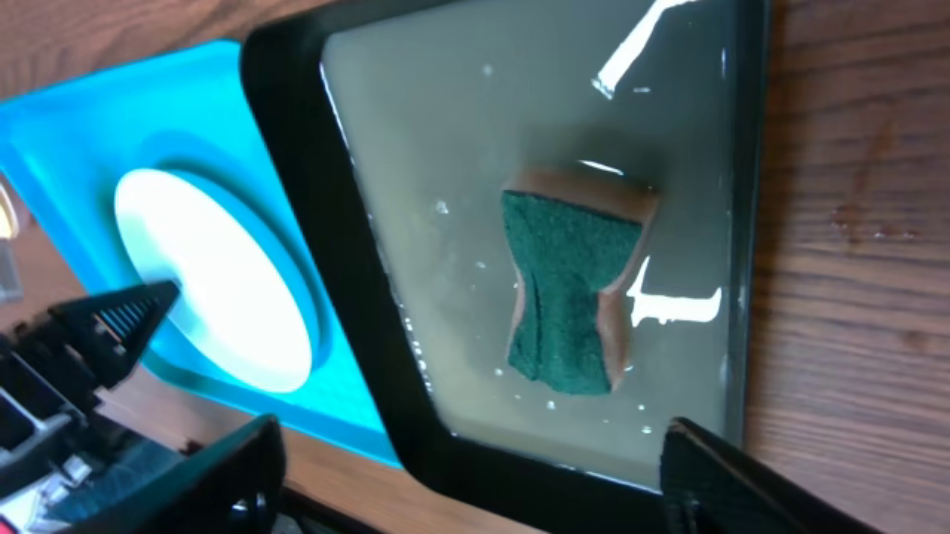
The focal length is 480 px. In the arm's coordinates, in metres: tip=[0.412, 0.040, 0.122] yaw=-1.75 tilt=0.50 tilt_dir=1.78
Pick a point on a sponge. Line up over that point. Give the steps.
Sponge: at (579, 215)
Where the gripper would land: (601, 220)
Gap right in the picture: about -0.007 m
Gap up in the picture: about 0.000 m
Picture right, in the arm's axes = (cos(yaw), sin(yaw)) = (cos(-1.75), sin(-1.75)) = (-0.178, -0.984)
Picture up, in the arm's axes = (-sin(yaw), cos(yaw)) = (0.984, -0.178)
Move = gap right * picture right + gap up * picture up = -0.007 * (-0.178, -0.984) + 0.000 * (0.984, -0.178) = (0.001, 0.007) m
Goal = tip + move = (0.412, 0.040) + (0.001, 0.007) = (0.413, 0.047) m
Length of the move = sqrt(0.001^2 + 0.007^2) = 0.007 m
Lined up to begin with (within 0.02 m)? 0.007 < 0.02, so yes
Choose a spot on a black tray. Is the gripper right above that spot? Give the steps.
Black tray: at (552, 497)
Where the gripper would land: (601, 220)
Gap right in the picture: about 0.001 m
Gap up in the picture: about -0.190 m
Picture right, in the arm's axes = (cos(yaw), sin(yaw)) = (cos(-1.75), sin(-1.75)) = (-0.178, -0.984)
Picture up, in the arm's axes = (-sin(yaw), cos(yaw)) = (0.984, -0.178)
Move = gap right * picture right + gap up * picture up = 0.001 * (-0.178, -0.984) + (-0.190) * (0.984, -0.178) = (-0.187, 0.033) m
Goal = tip + move = (0.412, 0.040) + (-0.187, 0.033) = (0.225, 0.073) m
Length of the move = sqrt((-0.187)^2 + 0.033^2) = 0.190 m
Lined up (within 0.02 m)? 0.190 >= 0.02, so no
